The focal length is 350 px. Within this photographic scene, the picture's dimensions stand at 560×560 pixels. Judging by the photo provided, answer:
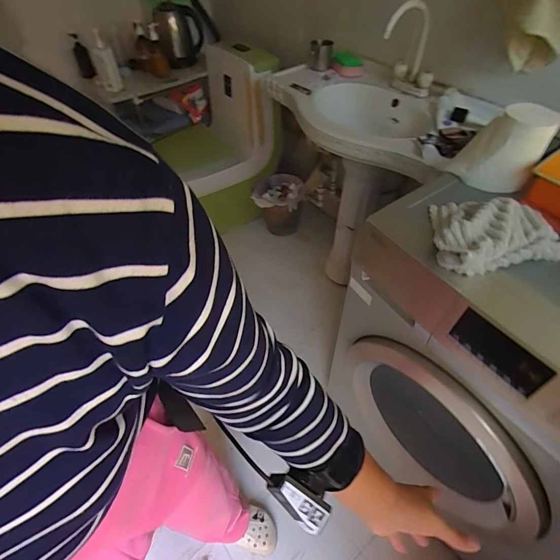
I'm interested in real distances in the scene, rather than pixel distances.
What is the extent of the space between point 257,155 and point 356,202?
0.57 meters

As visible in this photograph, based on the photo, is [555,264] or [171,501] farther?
[555,264]

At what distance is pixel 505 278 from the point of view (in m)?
0.55

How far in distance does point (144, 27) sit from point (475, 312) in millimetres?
1773

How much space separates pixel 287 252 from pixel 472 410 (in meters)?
1.26

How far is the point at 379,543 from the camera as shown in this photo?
3.376 feet

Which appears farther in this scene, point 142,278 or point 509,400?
point 509,400

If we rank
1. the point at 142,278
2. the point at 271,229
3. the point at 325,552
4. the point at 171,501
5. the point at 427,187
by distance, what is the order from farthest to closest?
the point at 271,229 → the point at 325,552 → the point at 427,187 → the point at 171,501 → the point at 142,278

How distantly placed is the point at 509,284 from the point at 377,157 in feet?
1.82

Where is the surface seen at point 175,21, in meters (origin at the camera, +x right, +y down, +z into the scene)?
(-0.467, -1.159, 1.590)

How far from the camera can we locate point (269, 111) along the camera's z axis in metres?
1.46

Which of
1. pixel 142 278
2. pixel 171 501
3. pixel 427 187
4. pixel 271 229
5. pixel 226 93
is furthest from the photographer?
pixel 271 229

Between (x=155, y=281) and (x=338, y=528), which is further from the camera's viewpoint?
(x=338, y=528)

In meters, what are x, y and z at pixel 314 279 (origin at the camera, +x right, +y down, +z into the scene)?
(0.161, -0.004, 1.640)

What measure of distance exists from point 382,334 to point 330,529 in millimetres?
709

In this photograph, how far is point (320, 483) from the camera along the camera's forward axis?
15.25 inches

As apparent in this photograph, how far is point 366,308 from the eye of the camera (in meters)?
0.76

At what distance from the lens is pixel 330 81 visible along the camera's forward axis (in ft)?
4.06

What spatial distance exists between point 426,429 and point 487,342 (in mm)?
381

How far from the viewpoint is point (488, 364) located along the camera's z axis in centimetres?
53.1

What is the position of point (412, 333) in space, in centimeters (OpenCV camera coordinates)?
(24.3, 9.8, 65.4)

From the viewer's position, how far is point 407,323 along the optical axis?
64.8 centimetres

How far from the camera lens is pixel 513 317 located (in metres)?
0.51
